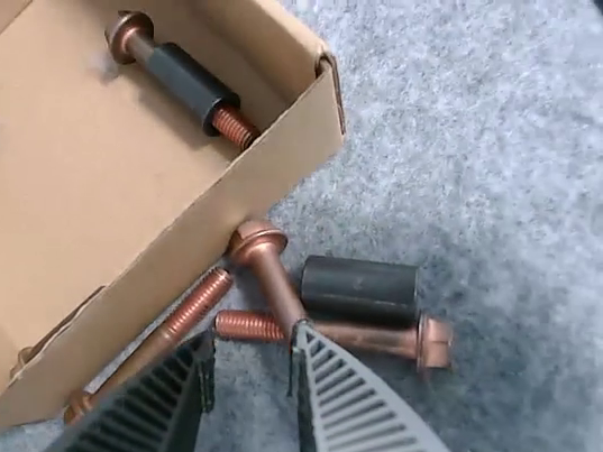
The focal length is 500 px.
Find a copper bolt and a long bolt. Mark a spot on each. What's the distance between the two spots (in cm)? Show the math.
Copper bolt: at (217, 283), depth: about 17.3 cm
Long bolt: at (184, 77), depth: about 18.1 cm
Gap in the image plane: about 7.4 cm
Depth gap = 18.1 - 17.3 = 0.8 cm
Distance = sqrt(gap in the image plane^2 + depth gap^2) = sqrt(7.4^2 + 0.8^2) = 7.4 cm
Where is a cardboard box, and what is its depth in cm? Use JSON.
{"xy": [55, 246], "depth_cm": 19.8}
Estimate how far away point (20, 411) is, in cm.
16.3
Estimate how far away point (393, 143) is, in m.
0.173
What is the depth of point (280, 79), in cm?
17.1
